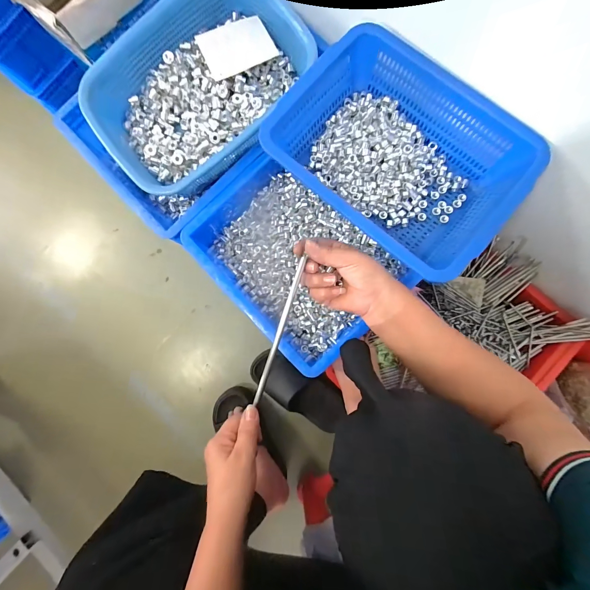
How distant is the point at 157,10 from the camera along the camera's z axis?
1.509 ft

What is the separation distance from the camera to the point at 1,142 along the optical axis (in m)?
0.89

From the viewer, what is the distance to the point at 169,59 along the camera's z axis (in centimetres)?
49.5

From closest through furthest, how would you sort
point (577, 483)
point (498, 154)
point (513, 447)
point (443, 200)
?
point (577, 483)
point (513, 447)
point (498, 154)
point (443, 200)

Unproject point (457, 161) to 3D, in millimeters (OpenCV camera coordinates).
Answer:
(246, -202, 446)

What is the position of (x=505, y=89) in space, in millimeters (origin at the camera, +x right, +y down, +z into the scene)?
(566, -553, 795)

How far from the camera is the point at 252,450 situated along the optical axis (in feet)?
1.13

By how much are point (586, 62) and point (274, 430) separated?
108.1 cm

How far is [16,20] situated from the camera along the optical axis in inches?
20.76

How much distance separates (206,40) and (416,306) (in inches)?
20.60

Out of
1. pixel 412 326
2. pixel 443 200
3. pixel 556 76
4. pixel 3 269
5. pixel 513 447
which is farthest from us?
pixel 3 269

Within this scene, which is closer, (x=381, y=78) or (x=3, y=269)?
(x=381, y=78)

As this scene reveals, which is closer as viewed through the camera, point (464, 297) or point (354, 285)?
point (354, 285)

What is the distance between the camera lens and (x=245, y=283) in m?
0.50

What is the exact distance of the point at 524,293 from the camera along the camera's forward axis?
1.886 feet

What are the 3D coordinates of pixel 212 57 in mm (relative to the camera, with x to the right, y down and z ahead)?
(-131, -375, 465)

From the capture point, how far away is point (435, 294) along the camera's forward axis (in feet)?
1.92

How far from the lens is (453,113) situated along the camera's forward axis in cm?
40.5

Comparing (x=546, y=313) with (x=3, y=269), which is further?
(x=3, y=269)

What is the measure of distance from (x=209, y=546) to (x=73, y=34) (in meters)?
0.71

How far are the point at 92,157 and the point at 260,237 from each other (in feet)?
1.02

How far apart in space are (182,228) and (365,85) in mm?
359

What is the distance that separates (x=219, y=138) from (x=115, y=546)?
1.953ft
